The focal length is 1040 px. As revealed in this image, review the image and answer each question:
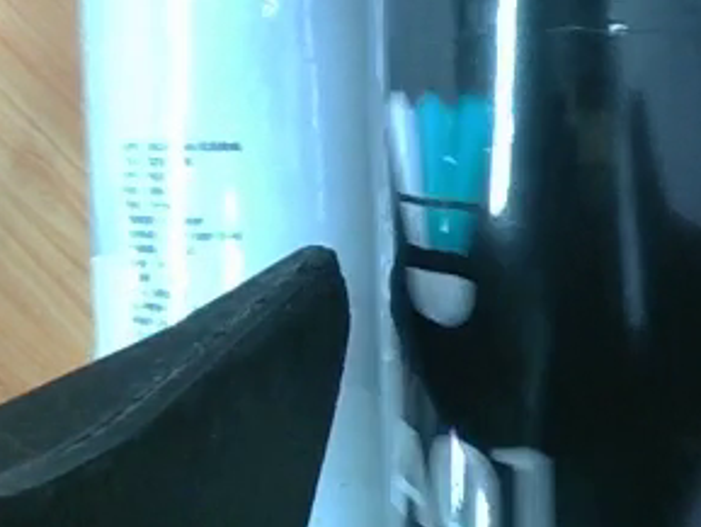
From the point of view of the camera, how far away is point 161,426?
0.099 m

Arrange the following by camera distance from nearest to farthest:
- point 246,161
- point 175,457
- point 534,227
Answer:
1. point 175,457
2. point 534,227
3. point 246,161

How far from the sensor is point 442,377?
0.140 m

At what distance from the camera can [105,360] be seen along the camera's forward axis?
0.112 meters

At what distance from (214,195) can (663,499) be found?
0.092m

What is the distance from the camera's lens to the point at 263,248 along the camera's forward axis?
0.184 metres

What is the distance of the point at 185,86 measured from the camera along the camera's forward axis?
183 mm

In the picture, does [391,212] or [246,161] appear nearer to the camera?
[391,212]

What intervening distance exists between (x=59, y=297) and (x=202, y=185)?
0.135 meters

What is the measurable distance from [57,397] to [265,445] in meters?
0.030

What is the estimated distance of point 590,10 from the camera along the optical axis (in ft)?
0.393

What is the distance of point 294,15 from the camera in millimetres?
179

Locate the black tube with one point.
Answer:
(580, 8)

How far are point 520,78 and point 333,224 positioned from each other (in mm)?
66

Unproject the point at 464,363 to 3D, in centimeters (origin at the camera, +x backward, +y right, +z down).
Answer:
(-13.7, 1.5, 1.3)

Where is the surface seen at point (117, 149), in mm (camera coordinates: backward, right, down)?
(-191, -38, -20)

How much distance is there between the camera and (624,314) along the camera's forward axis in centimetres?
12.5

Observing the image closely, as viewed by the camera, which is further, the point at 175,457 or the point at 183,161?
the point at 183,161
